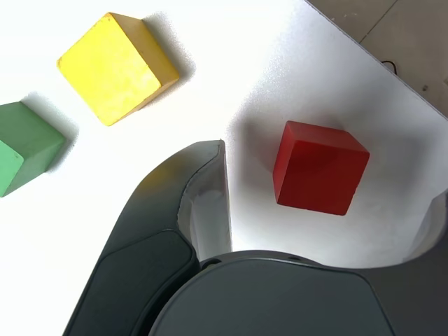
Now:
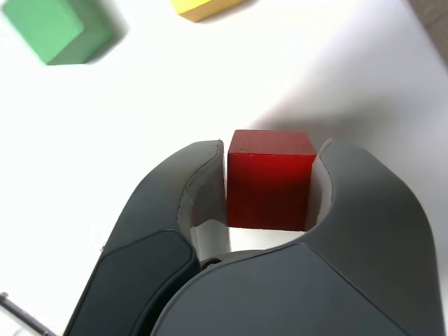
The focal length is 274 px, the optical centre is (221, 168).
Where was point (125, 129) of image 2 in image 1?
[104, 221]
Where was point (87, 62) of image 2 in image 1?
[49, 169]
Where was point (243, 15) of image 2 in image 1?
[184, 92]
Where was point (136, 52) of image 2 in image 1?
[91, 150]
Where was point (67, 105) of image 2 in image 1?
[44, 210]
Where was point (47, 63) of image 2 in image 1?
[3, 195]
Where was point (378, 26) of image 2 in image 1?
[330, 70]
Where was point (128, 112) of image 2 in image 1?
[102, 205]
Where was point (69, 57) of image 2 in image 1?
[25, 179]
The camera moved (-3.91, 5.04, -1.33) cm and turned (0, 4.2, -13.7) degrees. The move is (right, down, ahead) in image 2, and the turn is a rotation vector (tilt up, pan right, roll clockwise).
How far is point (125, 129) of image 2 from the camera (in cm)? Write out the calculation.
In image 1: (104, 221)
Lens distortion: small
With the camera's turn undone = (104, 221) rotated by (0, -4.2, 13.7) degrees = (70, 190)
Shift in y = 190 - 129 = 61 px
Pixels from centre = 190 - 168 = 22 px
Depth = (focal length · move down - pixels from centre · move ahead) / shift = (274 · 5.04 - 22 · (-1.33)) / 61 = (1380.96 - (-29.26)) / 61 = 1410.22 / 61 = 23.1 cm
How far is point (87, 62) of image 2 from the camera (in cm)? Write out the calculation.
In image 1: (49, 169)
Lens distortion: small
With the camera's turn undone = (49, 169) rotated by (0, -4.2, 13.7) degrees = (25, 124)
Shift in x = 25 - 87 = -62 px
Pixels from centre = 25 - 221 = -196 px
Depth = (focal length · move right - pixels from centre · move ahead) / shift = (274 · (-3.91) - (-196) · (-1.33)) / (-62) = (-1071.34 - 260.68) / (-62) = -1332.02 / (-62) = 21.5 cm
